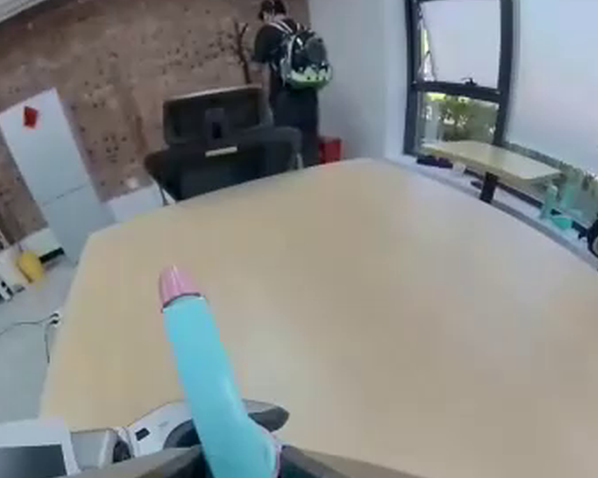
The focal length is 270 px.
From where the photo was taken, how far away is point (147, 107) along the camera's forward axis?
8.129 feet

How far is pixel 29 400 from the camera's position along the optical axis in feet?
2.809

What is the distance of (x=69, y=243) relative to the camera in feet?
6.533

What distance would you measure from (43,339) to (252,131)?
6.409ft

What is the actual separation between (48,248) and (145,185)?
4.451 ft

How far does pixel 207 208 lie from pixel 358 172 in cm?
50.1

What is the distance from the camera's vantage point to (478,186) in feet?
6.546

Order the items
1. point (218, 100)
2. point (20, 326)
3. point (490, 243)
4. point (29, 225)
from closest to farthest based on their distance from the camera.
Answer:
1. point (490, 243)
2. point (218, 100)
3. point (20, 326)
4. point (29, 225)

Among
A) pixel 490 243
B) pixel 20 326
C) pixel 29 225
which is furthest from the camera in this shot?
pixel 29 225

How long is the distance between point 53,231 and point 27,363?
4.163ft

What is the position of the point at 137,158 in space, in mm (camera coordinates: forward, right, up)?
(2606, -1654, 948)

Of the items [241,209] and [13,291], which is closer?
[241,209]

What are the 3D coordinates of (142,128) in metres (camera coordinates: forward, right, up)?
(2.529, -1.532, 1.232)

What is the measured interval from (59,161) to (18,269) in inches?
48.33

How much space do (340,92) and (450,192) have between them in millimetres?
2597

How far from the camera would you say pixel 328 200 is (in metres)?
0.715

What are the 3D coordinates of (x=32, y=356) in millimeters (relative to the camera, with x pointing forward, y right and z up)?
(1141, -1791, -675)

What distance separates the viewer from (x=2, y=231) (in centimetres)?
195.7

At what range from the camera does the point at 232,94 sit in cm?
74.0

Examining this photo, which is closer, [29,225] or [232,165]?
[232,165]

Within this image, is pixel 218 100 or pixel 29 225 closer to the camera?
pixel 218 100

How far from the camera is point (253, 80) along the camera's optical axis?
2725 mm

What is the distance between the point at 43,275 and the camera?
6.655ft
